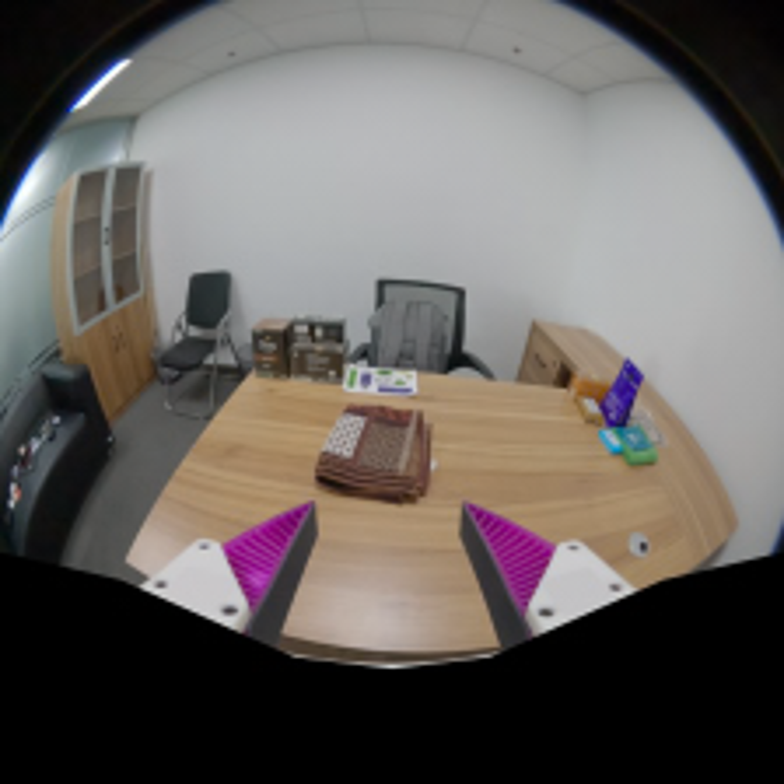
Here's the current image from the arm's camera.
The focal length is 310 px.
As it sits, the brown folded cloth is 2.1 in tall.
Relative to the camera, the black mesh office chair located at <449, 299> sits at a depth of 53.4 in.
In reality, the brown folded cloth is 7.9 in wide.
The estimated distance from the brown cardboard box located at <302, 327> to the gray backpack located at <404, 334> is 23.0 in.
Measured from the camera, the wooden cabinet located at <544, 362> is 54.1 in away.
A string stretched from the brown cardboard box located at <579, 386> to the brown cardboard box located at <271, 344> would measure 35.4 in.
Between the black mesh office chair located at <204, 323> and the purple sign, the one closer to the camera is the purple sign.
